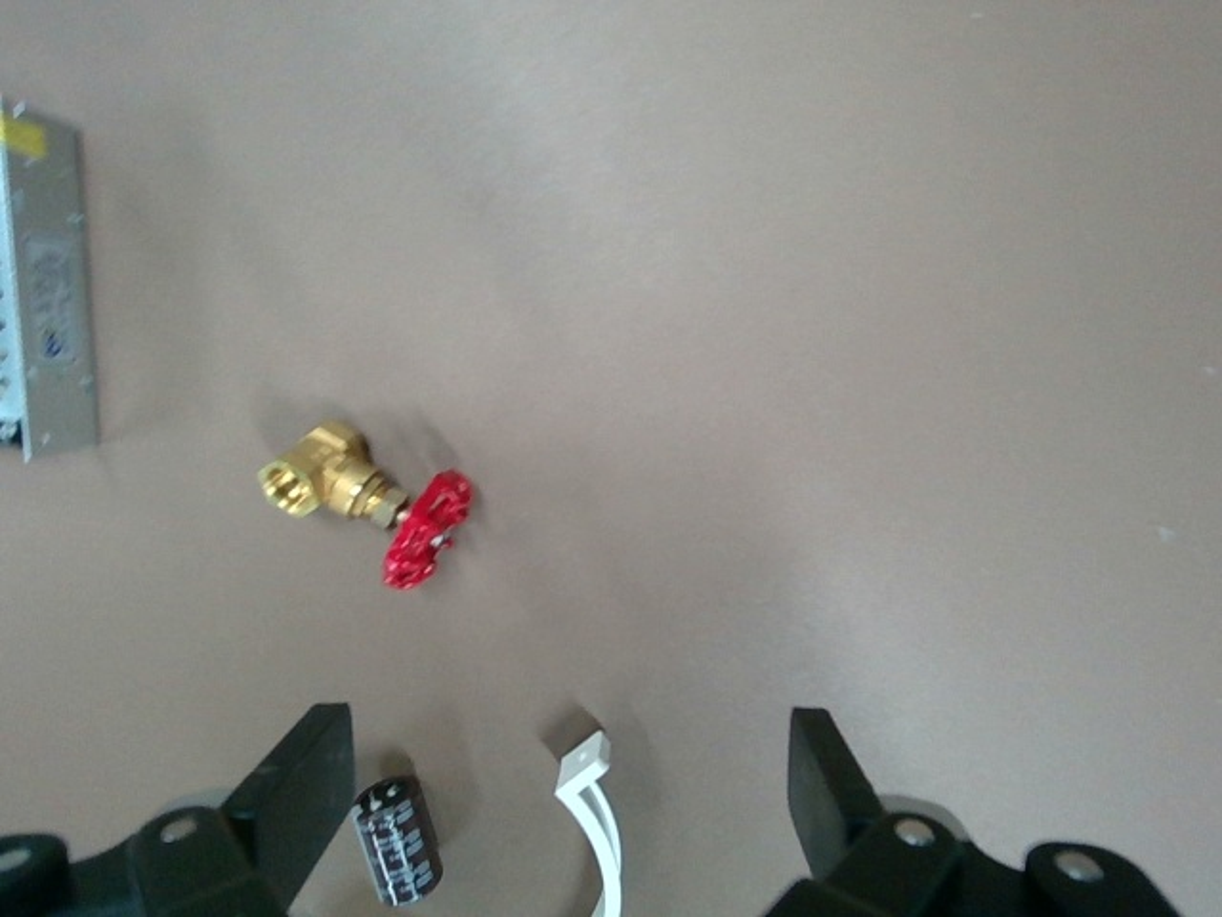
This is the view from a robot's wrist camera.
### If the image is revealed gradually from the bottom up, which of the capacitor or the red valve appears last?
the red valve

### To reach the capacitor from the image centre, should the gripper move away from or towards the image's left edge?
towards

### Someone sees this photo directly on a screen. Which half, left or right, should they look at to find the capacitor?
left

